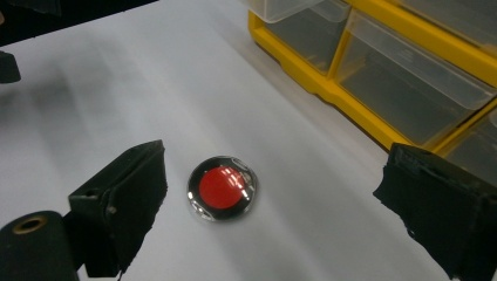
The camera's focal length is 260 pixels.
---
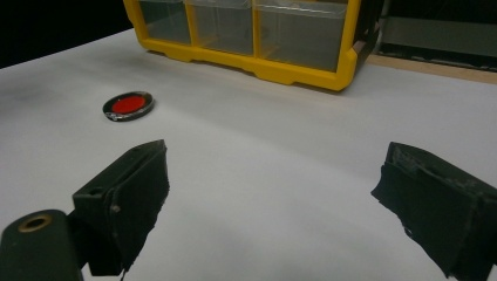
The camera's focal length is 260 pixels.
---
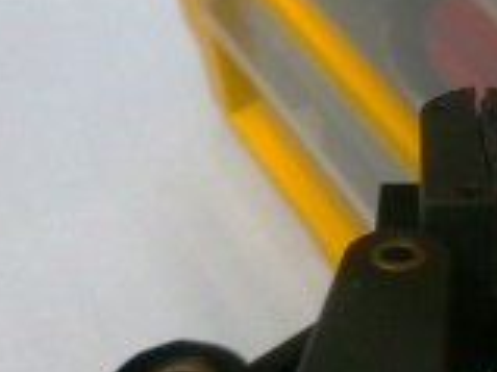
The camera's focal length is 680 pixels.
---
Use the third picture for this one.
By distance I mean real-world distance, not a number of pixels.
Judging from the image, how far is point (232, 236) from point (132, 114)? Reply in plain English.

Going straight from point (232, 236) to point (132, 114) covers 2.8 inches.

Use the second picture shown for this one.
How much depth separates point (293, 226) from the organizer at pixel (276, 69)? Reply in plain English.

Taking point (293, 226) as the reference, the organizer at pixel (276, 69) is farther away by 6.4 inches.

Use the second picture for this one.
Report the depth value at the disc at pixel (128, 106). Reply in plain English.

Relative to the camera, the disc at pixel (128, 106) sits at a depth of 12.5 inches.

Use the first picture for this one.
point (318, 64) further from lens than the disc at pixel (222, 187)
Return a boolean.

True

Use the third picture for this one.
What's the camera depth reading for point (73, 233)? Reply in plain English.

The distance between the lens and point (73, 233) is 11.3 inches.

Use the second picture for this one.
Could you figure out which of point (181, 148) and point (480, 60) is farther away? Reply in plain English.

Of the two, point (181, 148) and point (480, 60), the farther is point (480, 60).

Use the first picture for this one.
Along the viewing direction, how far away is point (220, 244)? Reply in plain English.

Point (220, 244) is at a depth of 8.2 inches.

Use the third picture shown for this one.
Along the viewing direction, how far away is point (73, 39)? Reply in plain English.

Point (73, 39) has a depth from the camera of 12.9 inches.

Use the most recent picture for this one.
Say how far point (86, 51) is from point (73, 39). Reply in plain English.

The estimated distance from point (73, 39) to point (86, 51) is 0.4 inches.

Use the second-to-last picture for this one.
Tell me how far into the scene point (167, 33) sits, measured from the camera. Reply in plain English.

The depth at point (167, 33) is 17.2 inches.

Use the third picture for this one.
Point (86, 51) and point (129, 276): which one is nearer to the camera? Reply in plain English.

In the comparison between point (86, 51) and point (129, 276), the closer to the camera is point (129, 276).

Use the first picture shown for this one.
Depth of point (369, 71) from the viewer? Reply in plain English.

Measured from the camera, point (369, 71) is 9.1 inches away.

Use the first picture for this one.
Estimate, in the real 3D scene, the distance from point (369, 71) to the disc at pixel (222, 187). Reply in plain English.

Straight-line distance, point (369, 71) to the disc at pixel (222, 187): 6.7 inches.

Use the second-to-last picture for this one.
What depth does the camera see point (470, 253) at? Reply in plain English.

Measured from the camera, point (470, 253) is 2.4 inches away.

